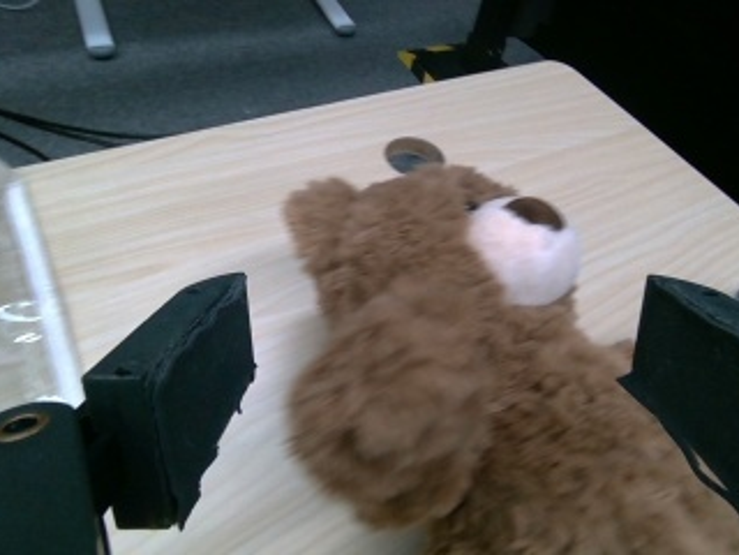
Estimate the distance from the camera to the spot at pixel <282, 313>.
1: 16.9 inches 2: 12.0 inches
Answer: 2
From where this photo was taken, how far away is the spot at pixel <421, 121>?
1: 17.1 inches 2: 8.2 inches
Answer: 1
Looking at this photo, what's the depth of the spot at pixel <239, 119>?
1: 55.0 inches 2: 155.5 inches 3: 32.7 inches 4: 92.5 inches
Answer: 1
